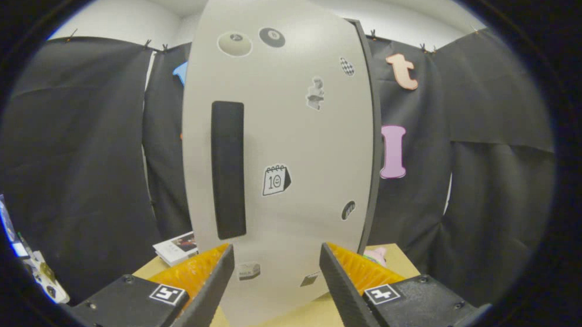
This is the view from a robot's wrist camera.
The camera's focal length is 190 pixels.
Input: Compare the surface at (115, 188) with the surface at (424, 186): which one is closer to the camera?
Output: the surface at (115, 188)
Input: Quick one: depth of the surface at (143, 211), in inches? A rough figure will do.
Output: about 31 inches
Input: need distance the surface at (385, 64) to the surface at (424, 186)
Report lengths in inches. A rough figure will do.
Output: about 31 inches
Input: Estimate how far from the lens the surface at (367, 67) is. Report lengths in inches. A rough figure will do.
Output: about 14 inches
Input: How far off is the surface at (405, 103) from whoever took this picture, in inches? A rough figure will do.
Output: about 32 inches
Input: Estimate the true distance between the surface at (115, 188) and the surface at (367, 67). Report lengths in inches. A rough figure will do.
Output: about 46 inches
